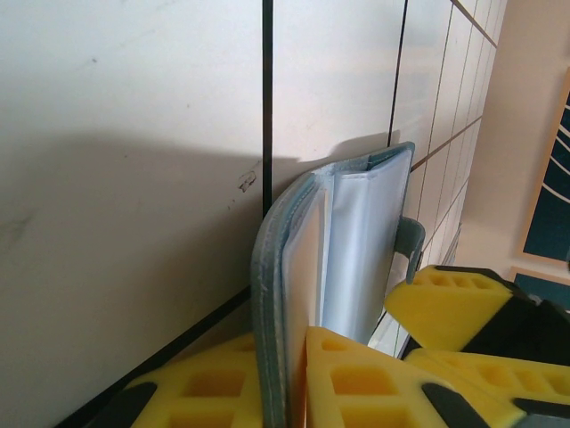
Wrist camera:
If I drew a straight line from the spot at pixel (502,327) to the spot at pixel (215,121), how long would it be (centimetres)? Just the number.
19.3
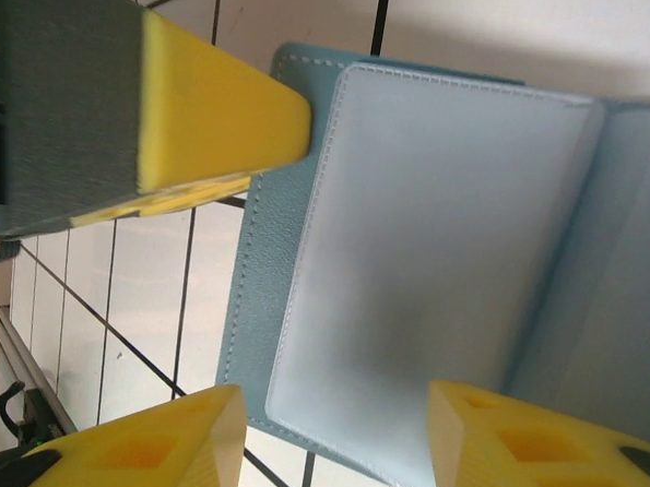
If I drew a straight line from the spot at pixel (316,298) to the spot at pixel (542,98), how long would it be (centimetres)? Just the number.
6.5
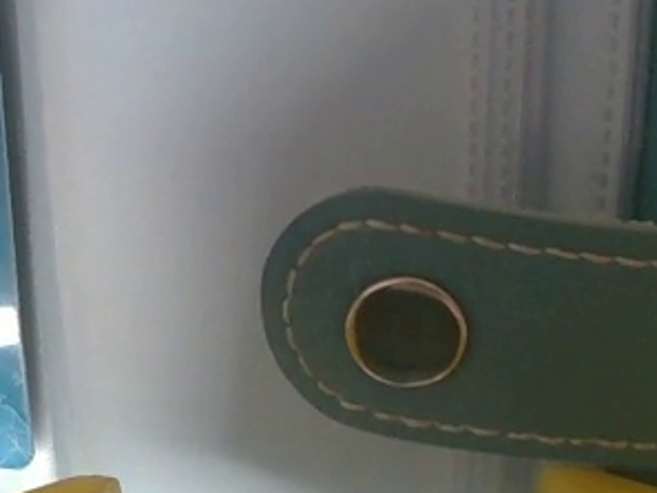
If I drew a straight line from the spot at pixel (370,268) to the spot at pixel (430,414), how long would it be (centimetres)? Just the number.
1.4
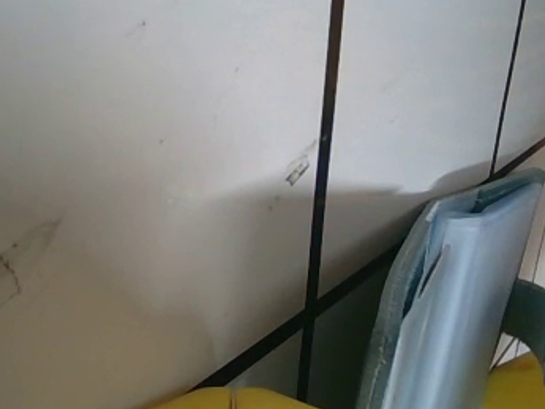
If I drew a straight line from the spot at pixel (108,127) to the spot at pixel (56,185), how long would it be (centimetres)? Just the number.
0.8
